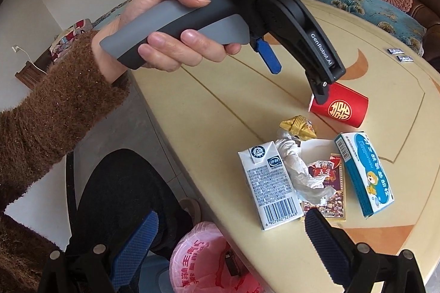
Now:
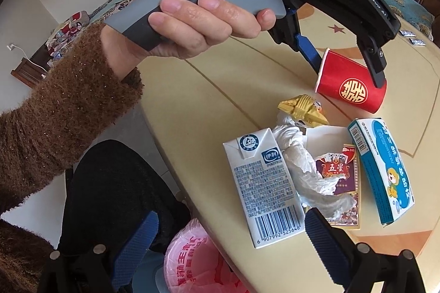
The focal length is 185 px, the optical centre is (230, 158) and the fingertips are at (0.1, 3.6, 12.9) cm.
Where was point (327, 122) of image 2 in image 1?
[316, 137]
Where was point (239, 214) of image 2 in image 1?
[248, 208]
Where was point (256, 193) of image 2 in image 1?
[263, 188]
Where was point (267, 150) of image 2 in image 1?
[271, 158]
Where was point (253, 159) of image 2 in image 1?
[261, 164]
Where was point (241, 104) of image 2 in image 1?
[247, 121]
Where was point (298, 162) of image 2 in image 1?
[294, 166]
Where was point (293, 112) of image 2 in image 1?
[290, 129]
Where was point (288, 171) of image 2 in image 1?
[287, 173]
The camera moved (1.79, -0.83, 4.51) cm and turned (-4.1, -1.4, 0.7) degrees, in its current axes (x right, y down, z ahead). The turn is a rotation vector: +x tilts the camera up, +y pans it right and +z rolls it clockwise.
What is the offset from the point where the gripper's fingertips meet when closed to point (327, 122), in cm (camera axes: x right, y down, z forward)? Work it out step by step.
Match in image 1: (316, 137)
Lens distortion: too large to triangulate
Estimated depth ≈ 12.0 cm
Right of the camera ≈ 7.0 cm
Down from the camera ≈ -2.6 cm
From the fingertips = (right, down, depth) - fingertips = (7.0, -2.6, 12.0) - (0.1, 3.6, 12.9) = (6.9, -6.2, -0.9) cm
Between the fingers? no
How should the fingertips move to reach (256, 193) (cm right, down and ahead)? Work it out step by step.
Match in image 1: (263, 188)
Lens distortion: small
Corrected for the turn = (263, 188) rotated by (4.1, 1.4, -0.7) degrees = (268, 174)
Parallax in y = 174 - 193 = -19 px
Pixels from centre = 174 - 158 = 16 px
Depth = (focal length * move down - pixels from centre * move ahead) / parallax = (185 * (-0.83) - 16 * 4.51) / (-19) = (-153.55 - 72.16) / (-19) = -225.71 / (-19) = 11.9 cm
Right of the camera = (x - centre x) * depth / focal length = (256 - 230) * 11.9 / 185 = 1.7 cm
Down from the camera = (y - centre y) * depth / focal length = (193 - 158) * 11.9 / 185 = 2.3 cm
From the fingertips = (right, down, depth) - fingertips = (1.7, 2.3, 11.9) - (0.1, 3.6, 12.9) = (1.6, -1.3, -1.0) cm
Between the fingers? maybe
